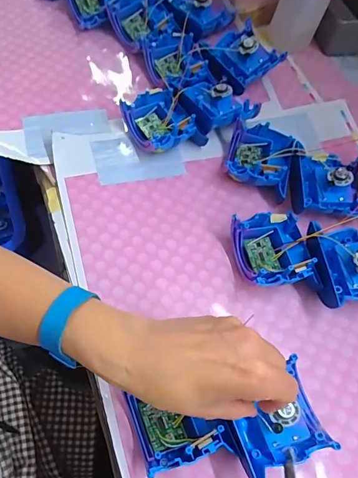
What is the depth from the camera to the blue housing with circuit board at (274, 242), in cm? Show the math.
Edges: (235, 259), (315, 259)
True span parallel to the image plane: about 8.7 cm
Apparent span = 315 - 235 = 80 px
Focal length: about 370 px
Distance from the camera = focal length * true span / apparent span = 370 * 8.7 / 80 = 40.2 cm
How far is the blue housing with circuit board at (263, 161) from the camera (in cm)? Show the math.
Edges: (229, 145), (289, 173)
True span parallel to the image plane: about 8.1 cm
Apparent span = sqrt((289 - 229)^2 + (173 - 145)^2) = 66 px
Distance from the camera = focal length * true span / apparent span = 370 * 8.1 / 66 = 45.4 cm
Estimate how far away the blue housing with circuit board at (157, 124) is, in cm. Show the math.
Edges: (131, 141), (193, 115)
True span parallel to the image plane: about 8.5 cm
Apparent span = sqrt((193 - 131)^2 + (141 - 115)^2) = 67 px
Distance from the camera = focal length * true span / apparent span = 370 * 8.5 / 67 = 46.9 cm
